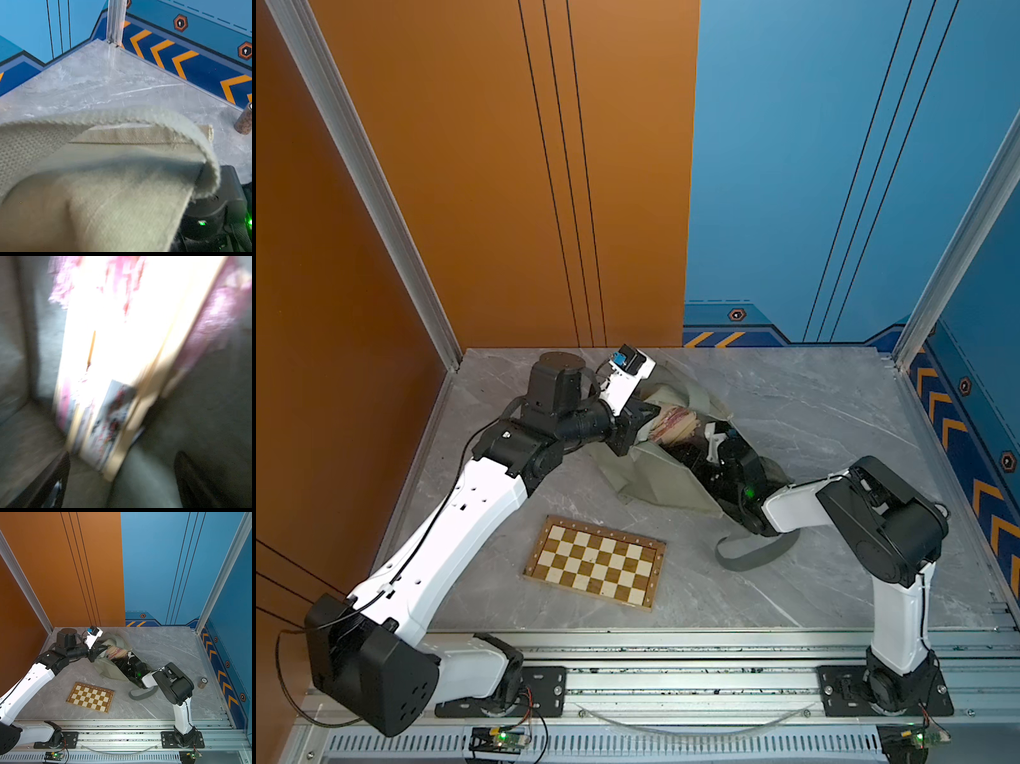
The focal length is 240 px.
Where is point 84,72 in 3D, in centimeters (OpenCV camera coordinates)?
(-12.3, -14.0, 69.2)

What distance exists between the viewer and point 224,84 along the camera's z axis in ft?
2.48

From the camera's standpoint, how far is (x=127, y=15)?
2.701 feet

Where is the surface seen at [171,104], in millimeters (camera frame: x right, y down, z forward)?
(120, -52, 657)

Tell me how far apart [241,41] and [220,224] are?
1.884 ft

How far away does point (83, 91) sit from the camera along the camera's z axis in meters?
0.64

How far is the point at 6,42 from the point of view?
1.762 ft

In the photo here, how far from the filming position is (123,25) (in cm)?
84.9

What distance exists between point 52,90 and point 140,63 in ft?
0.96

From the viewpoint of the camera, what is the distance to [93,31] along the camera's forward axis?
0.80m

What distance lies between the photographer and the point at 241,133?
0.62 meters

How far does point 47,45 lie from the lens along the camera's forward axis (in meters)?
0.65

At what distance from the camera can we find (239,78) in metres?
0.72

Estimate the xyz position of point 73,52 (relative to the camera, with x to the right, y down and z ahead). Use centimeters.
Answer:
(-16.6, -21.2, 75.3)

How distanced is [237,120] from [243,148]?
0.07m

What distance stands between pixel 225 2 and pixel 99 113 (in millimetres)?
686

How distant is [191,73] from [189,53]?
63 millimetres
